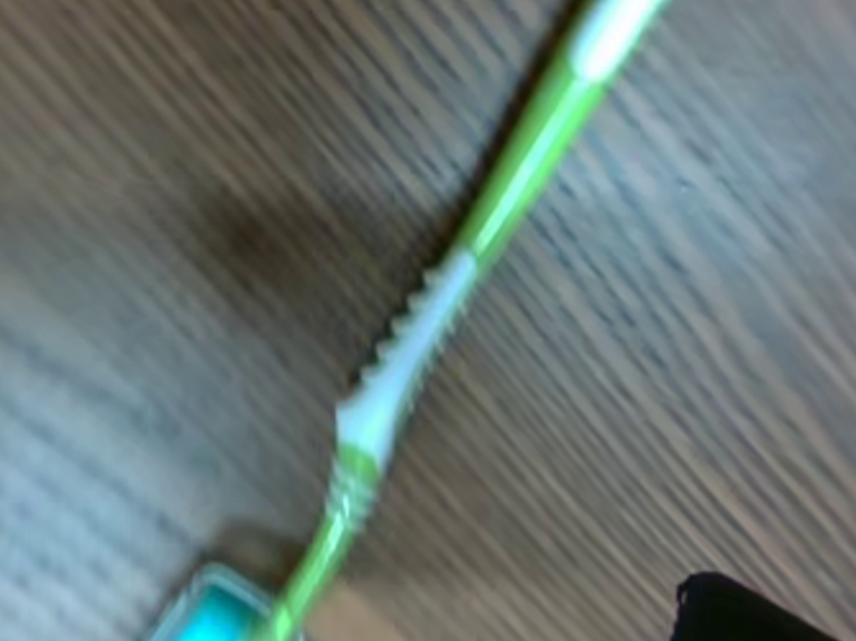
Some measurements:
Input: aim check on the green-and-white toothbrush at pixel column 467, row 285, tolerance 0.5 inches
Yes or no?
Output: No
